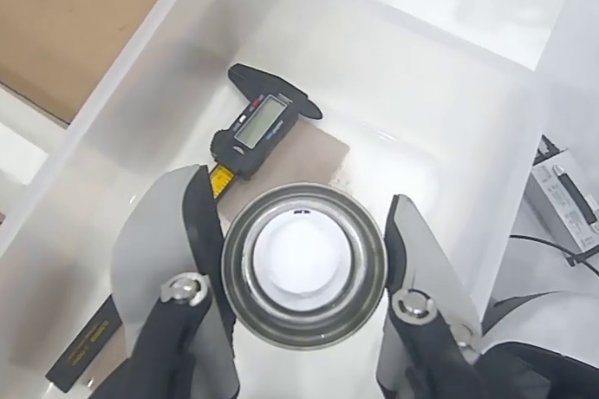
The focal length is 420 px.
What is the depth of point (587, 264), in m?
1.01
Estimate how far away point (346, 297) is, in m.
0.11
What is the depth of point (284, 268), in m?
0.11
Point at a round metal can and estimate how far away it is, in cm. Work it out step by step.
Position in the image: (304, 258)
Endpoints: (221, 265), (386, 265)
Apparent span = 386 - 221 = 165 px
Physical span: about 4.3 cm
Depth = focal length * physical span / apparent span = 420 * 4.3 / 165 = 10.9 cm
